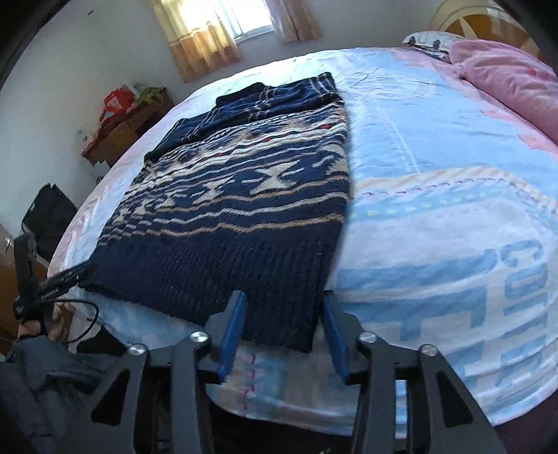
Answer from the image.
the spot at (117, 121) or the spot at (375, 70) in front - The spot at (375, 70)
nearer of the spot at (317, 197) and the spot at (290, 315) - The spot at (290, 315)
the spot at (171, 93) z-depth - 1920 mm
closer to viewer the spot at (180, 113) vs the spot at (256, 290) - The spot at (256, 290)
the spot at (256, 290)–the spot at (171, 93) distance - 2875 mm
